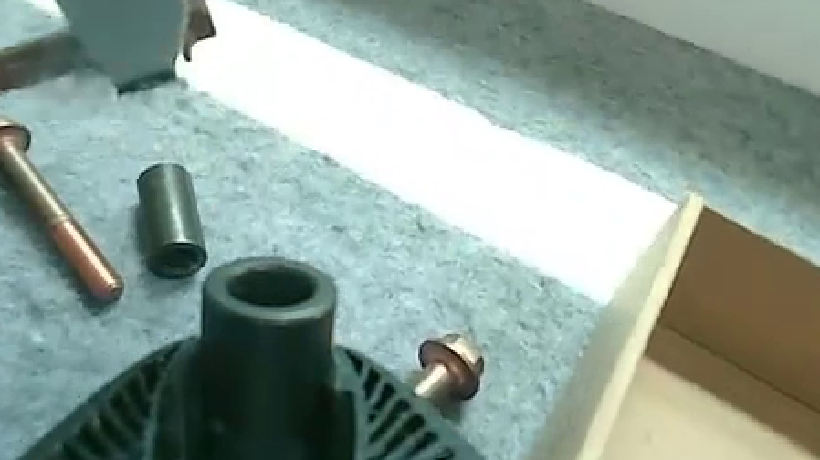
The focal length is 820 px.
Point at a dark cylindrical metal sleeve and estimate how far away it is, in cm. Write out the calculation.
Pixel: (168, 212)
Edges: (157, 164), (180, 277)
Size in the image = √((180 − 157)² + (277 − 164)²) = 115 px
Physical size ≈ 3.7 cm
Depth = focal length × physical size ÷ size in the image = 820 × 3.7 ÷ 115 = 26.4 cm
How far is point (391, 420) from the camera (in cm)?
10.8
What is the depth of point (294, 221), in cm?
27.9
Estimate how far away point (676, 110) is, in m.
0.377
